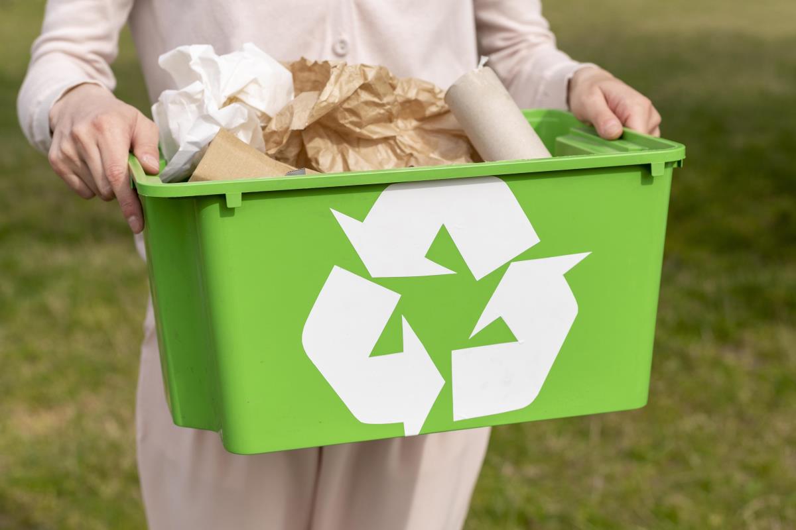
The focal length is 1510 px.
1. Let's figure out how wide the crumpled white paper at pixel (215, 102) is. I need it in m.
0.11 meters
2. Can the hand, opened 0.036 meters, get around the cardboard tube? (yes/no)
no
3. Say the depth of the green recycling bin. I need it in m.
1.12 meters
